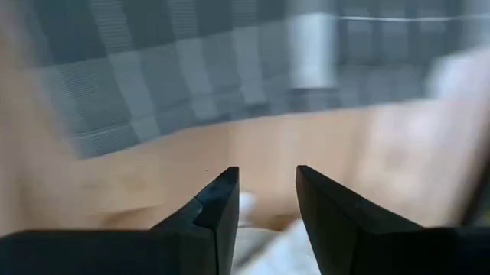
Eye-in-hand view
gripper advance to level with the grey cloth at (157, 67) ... 2.4 cm.
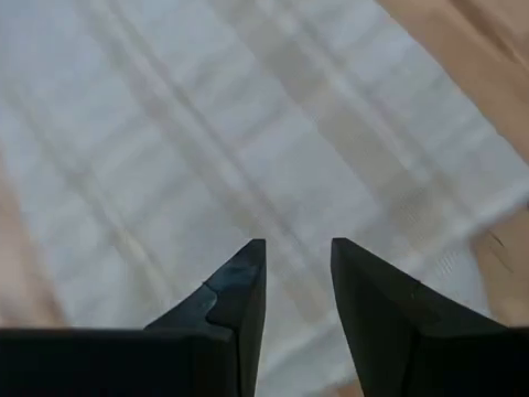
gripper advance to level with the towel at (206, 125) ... 12.2 cm.
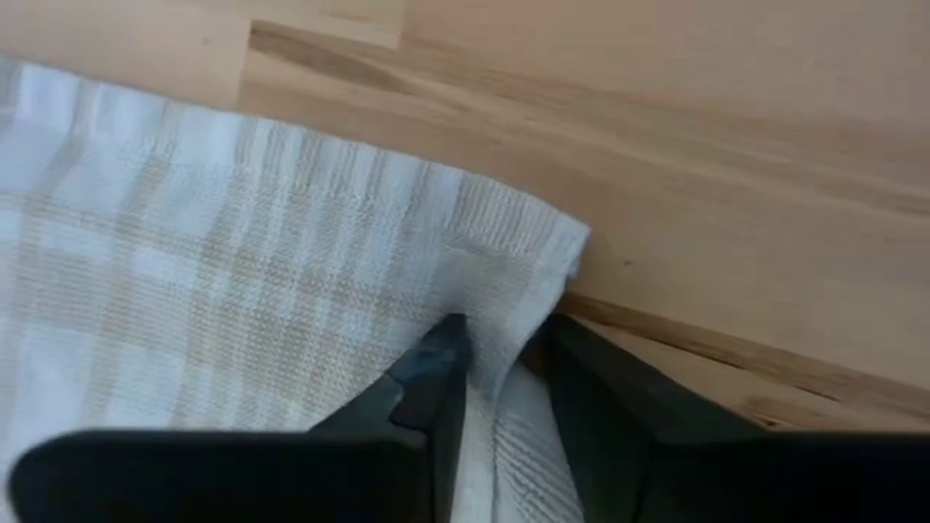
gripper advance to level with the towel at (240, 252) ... 1.5 cm.
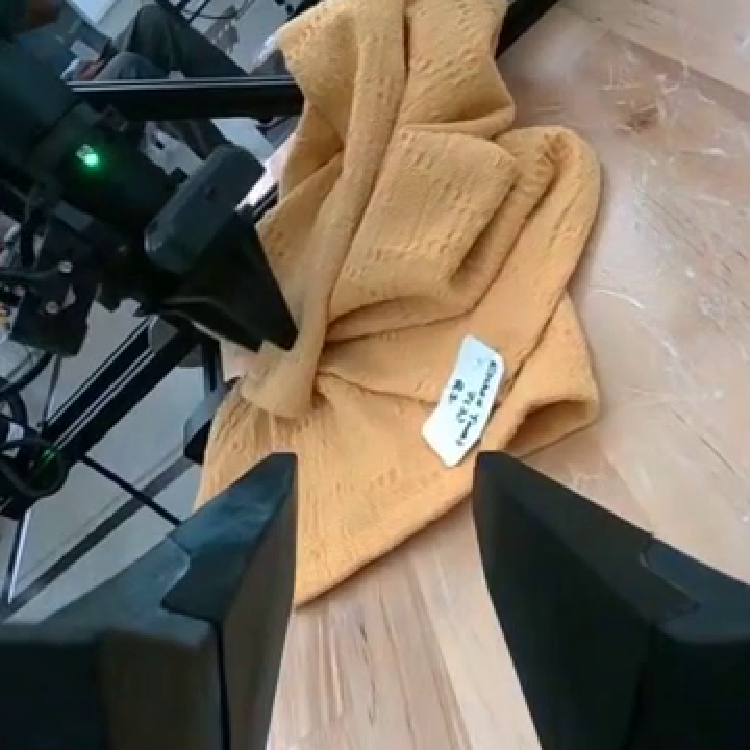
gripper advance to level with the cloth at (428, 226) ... 22.0 cm.
